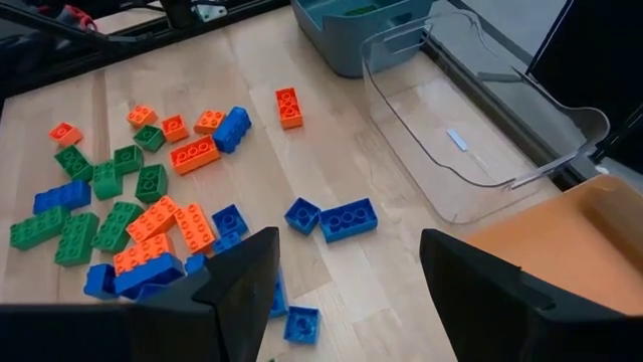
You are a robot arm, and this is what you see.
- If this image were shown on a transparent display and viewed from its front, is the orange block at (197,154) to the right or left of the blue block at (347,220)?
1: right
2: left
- 2
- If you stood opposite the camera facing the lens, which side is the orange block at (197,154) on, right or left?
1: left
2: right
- 2
